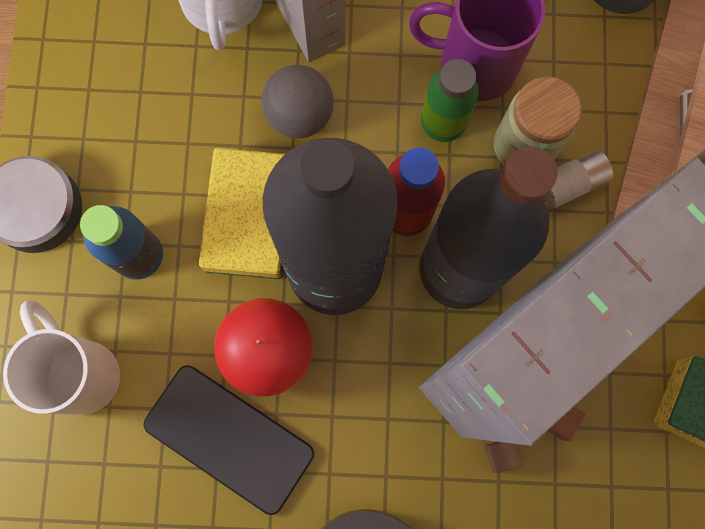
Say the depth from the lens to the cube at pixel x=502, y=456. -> Approximately 71.1 centimeters.
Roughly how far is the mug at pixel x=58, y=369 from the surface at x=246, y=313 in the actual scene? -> Approximately 19.2 centimeters.
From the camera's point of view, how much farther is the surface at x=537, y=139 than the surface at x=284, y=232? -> Approximately 17.5 centimeters.
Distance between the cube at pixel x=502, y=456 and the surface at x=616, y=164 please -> Approximately 29.7 centimeters.
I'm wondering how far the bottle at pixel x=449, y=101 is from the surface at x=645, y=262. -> Approximately 28.1 centimeters.
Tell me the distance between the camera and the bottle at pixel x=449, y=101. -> Approximately 70.7 centimeters.
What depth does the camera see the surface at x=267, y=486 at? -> Approximately 72.1 centimeters.
